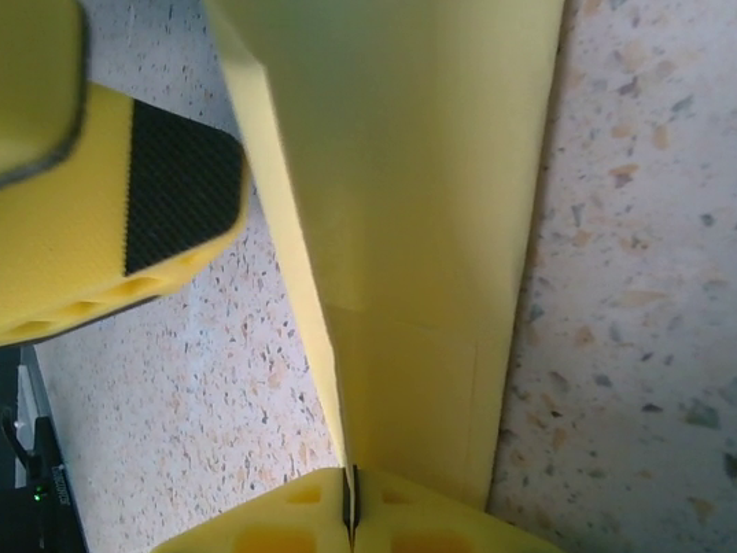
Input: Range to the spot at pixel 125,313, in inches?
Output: Approximately 9.8 inches
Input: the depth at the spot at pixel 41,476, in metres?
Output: Approximately 0.395 metres
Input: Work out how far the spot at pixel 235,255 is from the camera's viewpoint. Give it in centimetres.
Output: Approximately 15.3 centimetres
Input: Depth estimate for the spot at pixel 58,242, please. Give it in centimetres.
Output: Approximately 8.8 centimetres
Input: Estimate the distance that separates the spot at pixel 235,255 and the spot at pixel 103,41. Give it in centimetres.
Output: Approximately 21.2 centimetres
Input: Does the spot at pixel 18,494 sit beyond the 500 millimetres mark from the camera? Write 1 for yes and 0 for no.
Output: 0
